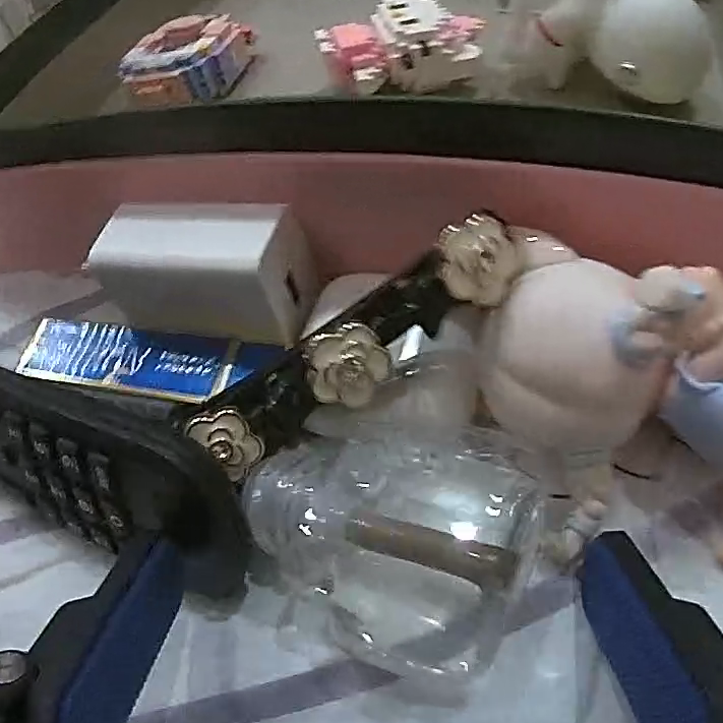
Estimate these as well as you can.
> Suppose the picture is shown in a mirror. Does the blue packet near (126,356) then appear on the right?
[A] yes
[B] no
A
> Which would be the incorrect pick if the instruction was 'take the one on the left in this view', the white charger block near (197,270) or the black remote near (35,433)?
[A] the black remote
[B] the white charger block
B
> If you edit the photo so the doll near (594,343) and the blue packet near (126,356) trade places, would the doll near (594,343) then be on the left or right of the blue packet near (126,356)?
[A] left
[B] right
A
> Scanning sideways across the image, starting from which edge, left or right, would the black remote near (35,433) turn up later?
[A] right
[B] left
A
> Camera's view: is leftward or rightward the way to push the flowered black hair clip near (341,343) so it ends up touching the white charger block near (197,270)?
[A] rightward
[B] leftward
B
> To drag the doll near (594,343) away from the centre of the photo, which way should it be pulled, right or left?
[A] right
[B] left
A
